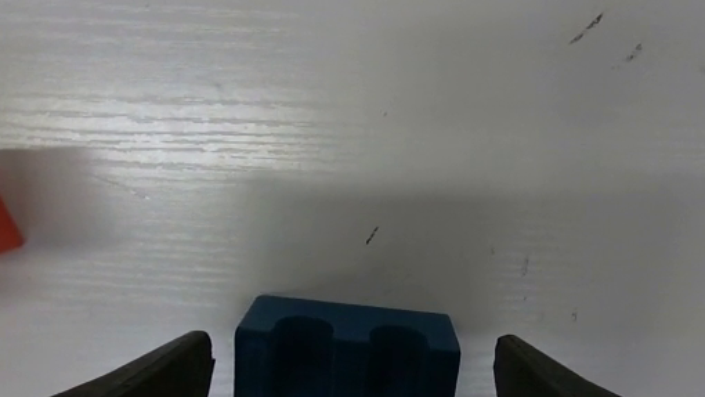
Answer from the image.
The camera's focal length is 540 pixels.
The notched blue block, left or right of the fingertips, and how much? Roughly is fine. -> 2 mm to the left
